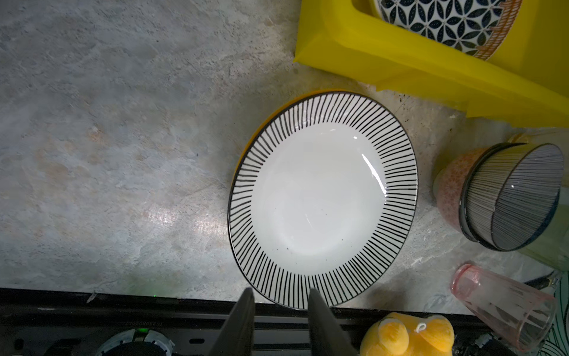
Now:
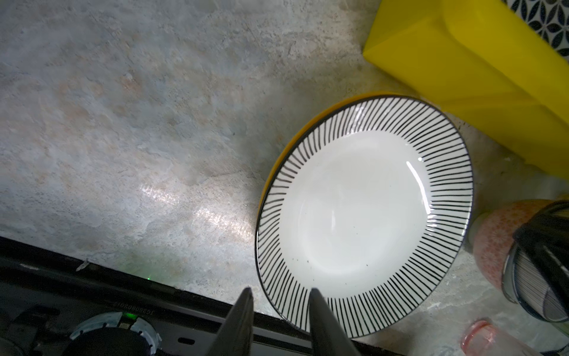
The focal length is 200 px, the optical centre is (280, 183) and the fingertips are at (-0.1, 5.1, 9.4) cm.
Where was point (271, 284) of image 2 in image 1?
[254, 274]
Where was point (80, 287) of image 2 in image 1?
[94, 316]
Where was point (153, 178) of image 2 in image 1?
[136, 209]
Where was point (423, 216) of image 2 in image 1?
[377, 186]
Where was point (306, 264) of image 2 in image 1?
[287, 251]
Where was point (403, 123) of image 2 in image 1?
[339, 112]
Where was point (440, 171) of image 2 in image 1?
[384, 145]
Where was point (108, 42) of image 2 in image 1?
[70, 104]
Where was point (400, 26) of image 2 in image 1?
[310, 36]
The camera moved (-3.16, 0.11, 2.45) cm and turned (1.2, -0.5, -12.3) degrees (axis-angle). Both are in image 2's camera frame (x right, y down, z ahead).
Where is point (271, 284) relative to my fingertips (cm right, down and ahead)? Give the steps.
Same point in image 1: (254, 274)
Lens distortion: small
With the camera's turn undone = (254, 274) rotated by (-1.2, 0.5, 12.3) degrees = (236, 271)
Shift in x = 236 - 271 = -35 px
Pixels from centre = 236 - 280 = -44 px
Depth = (focal length * move right - pixels from centre * move ahead) / shift = (200 * (-3.16) - (-44) * 2.45) / (-35) = (-632 - (-107.8)) / (-35) = -524.2 / (-35) = 15.0 cm
Right of the camera ≈ -0.7 cm
Down from the camera ≈ 7.1 cm
Offset = (right, down, depth) - fingertips = (-0.7, 7.1, 15.0) - (-0.1, 5.1, 9.4) = (-0.6, 2.0, 5.6) cm
Between the fingers? no
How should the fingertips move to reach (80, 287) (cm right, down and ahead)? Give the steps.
Same point in image 1: (94, 316)
Lens distortion: small
With the camera's turn undone = (94, 316) rotated by (-1.2, 0.5, 12.3) degrees = (71, 278)
Shift in x = 71 - 80 = -9 px, too small to triangulate
Depth ≈ 16.7 cm
Right of the camera ≈ -16.8 cm
Down from the camera ≈ 8.1 cm
Offset = (right, down, depth) - fingertips = (-16.8, 8.1, 16.7) - (-0.1, 5.1, 9.4) = (-16.7, 3.0, 7.3) cm
Between the fingers? no
